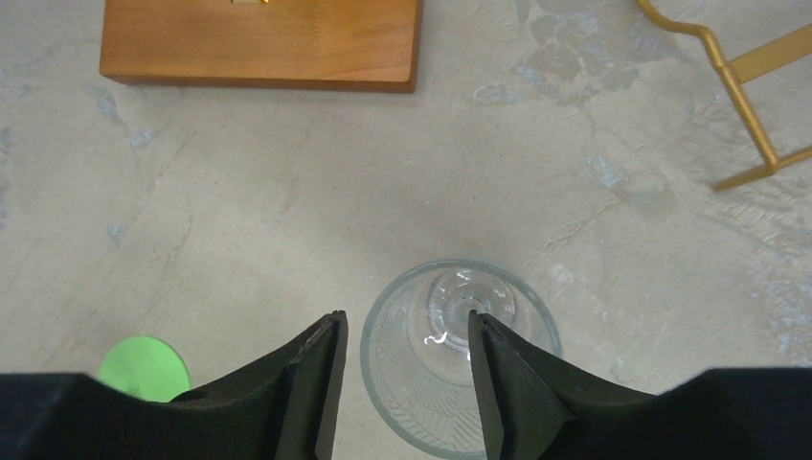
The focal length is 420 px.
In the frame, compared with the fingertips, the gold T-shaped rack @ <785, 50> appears higher.
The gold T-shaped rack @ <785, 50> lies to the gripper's right.
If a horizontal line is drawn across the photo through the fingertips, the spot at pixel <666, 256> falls above it.
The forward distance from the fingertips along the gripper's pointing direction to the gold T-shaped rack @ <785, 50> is 10.2 cm.
